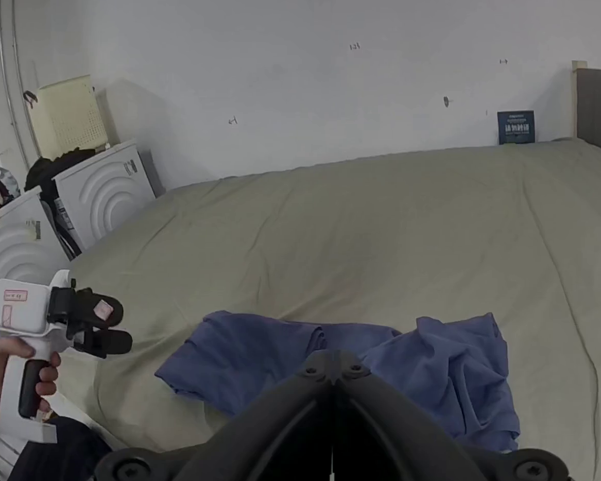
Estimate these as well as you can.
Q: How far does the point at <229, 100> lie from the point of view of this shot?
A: 1286 mm
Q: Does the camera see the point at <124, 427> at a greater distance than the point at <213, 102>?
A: no
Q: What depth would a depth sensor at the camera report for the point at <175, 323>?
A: 494 mm
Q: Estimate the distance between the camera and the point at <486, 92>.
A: 921 mm
